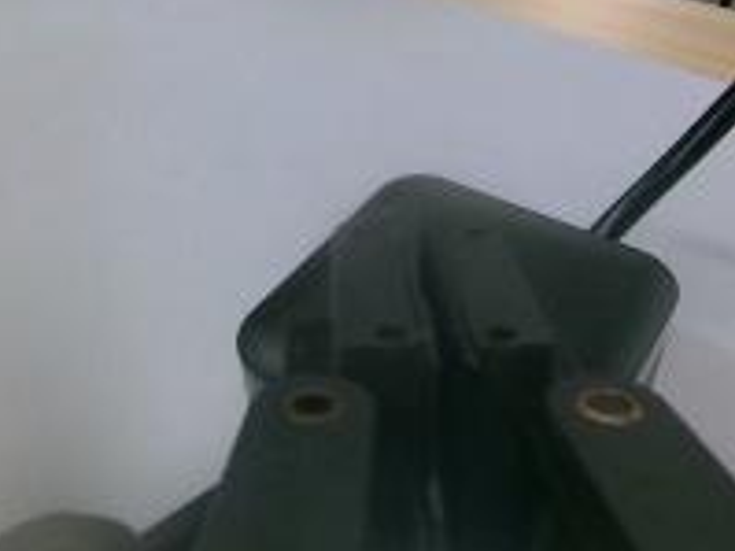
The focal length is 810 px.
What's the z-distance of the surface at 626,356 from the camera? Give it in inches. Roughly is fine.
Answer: 5 in.
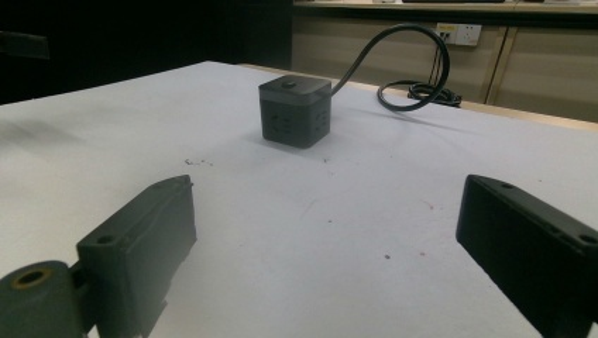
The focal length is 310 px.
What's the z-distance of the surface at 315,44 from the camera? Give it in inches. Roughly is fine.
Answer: 67 in.
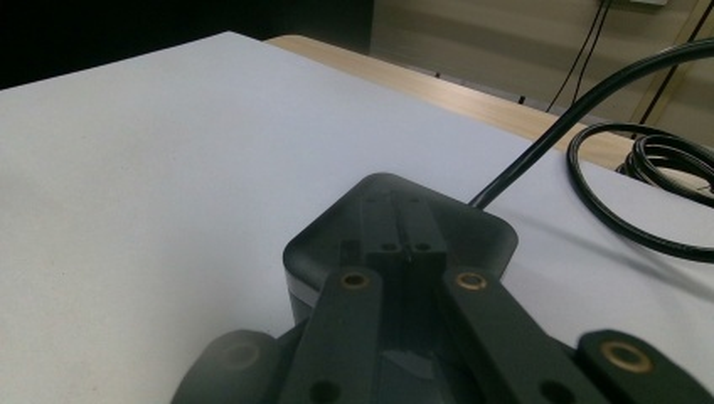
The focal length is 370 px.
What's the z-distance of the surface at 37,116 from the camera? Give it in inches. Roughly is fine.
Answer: 12 in.
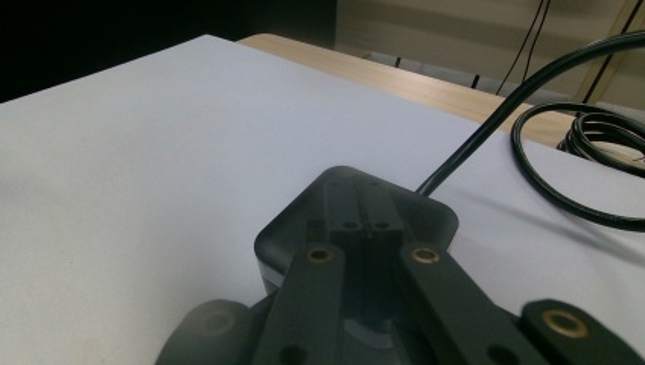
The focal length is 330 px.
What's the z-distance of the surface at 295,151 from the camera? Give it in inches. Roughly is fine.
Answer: 10 in.
